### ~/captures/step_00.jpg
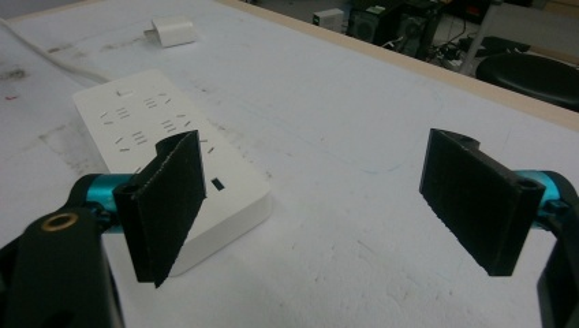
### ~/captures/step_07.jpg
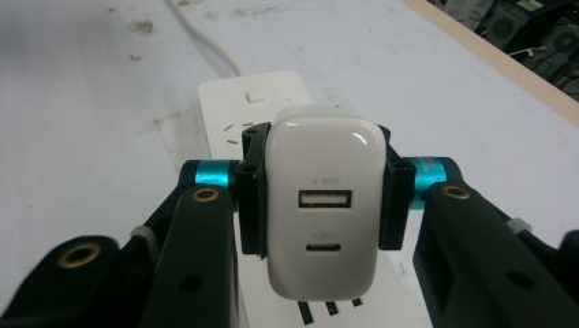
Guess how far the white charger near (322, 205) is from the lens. Somewhere near 8.2 cm.
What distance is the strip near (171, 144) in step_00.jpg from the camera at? 9.6 cm or so.
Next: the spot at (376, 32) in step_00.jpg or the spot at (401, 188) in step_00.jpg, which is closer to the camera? The spot at (401, 188) in step_00.jpg is nearer.
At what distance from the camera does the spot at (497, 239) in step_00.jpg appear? Close to 7.6 cm.
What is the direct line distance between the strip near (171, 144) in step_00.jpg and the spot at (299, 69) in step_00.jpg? 31.6 cm or so.
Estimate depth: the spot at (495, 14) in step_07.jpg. Close to 123.1 cm.
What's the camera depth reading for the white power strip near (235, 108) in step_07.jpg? About 22.9 cm from the camera.
